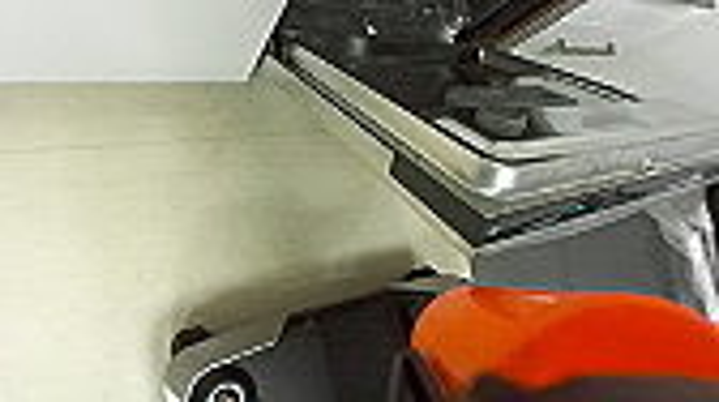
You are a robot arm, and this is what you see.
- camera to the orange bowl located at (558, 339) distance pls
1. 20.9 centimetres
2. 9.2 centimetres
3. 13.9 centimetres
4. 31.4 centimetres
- 2.
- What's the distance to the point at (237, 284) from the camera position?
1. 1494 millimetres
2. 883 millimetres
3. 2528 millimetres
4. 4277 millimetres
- 2.
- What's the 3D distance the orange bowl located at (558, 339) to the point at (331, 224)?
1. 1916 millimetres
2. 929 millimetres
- 2.
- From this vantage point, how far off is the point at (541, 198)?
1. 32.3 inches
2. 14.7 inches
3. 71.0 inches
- 2.
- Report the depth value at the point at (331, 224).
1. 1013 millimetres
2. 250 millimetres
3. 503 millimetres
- 1.
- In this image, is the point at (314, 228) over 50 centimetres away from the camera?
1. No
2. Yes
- 2.
